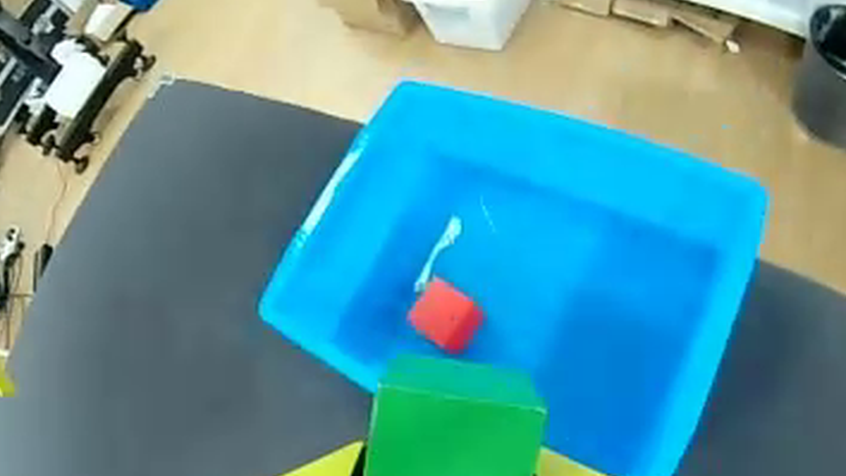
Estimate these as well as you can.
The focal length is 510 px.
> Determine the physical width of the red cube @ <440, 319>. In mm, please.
38 mm.
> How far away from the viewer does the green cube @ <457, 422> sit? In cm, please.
9.5 cm.
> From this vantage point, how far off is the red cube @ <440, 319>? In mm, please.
275 mm.
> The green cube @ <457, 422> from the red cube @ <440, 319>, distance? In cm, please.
18.1 cm.
